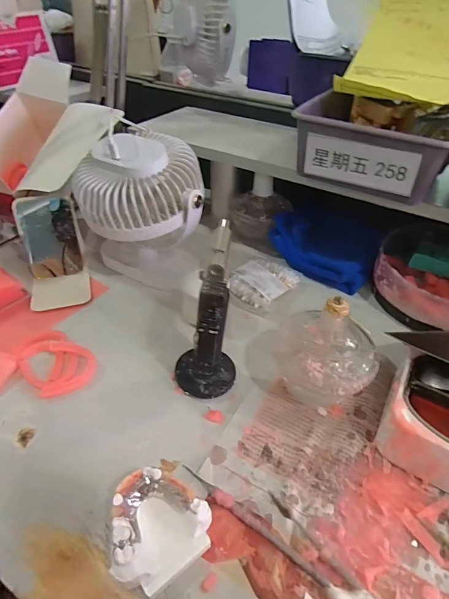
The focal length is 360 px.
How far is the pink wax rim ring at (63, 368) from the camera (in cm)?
36.0
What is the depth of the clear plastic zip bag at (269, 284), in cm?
46.0
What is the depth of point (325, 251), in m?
0.45
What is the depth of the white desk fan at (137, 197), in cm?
43.7
